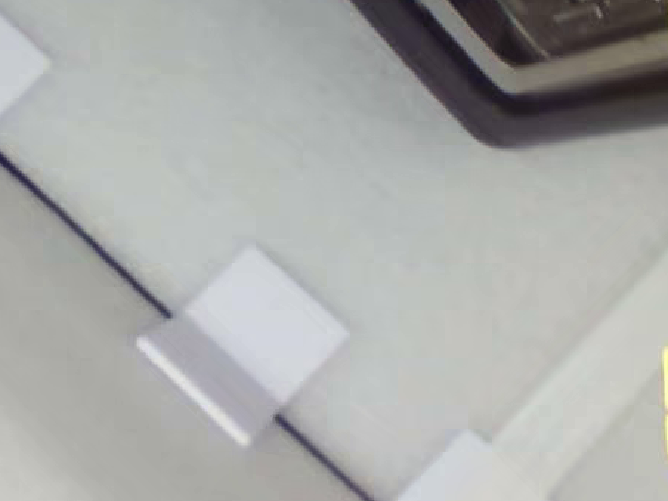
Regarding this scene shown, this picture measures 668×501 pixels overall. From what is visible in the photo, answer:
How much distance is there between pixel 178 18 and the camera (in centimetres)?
65.5

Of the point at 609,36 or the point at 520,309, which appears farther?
the point at 520,309

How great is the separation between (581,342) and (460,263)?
73 mm

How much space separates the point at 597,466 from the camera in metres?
0.619

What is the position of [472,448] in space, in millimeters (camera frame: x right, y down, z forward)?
(70, 103, 609)

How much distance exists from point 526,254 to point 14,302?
0.939ft

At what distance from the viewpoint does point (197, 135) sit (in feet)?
2.090

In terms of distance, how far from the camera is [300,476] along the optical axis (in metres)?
0.570

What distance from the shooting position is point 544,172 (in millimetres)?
660

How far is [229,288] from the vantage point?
0.611 m

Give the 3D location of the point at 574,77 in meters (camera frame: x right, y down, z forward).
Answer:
(0.104, -0.077, 0.523)

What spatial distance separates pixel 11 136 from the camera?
621 millimetres

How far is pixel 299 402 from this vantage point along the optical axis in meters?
0.603

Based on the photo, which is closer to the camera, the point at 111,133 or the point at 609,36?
the point at 609,36

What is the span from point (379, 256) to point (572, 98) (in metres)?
0.143

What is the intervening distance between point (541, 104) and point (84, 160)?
0.812ft

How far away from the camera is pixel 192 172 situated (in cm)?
63.1

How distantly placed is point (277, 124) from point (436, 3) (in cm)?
14.1

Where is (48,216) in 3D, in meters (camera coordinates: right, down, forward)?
(-0.158, -0.019, 0.602)

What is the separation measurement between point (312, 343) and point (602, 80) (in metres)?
0.199
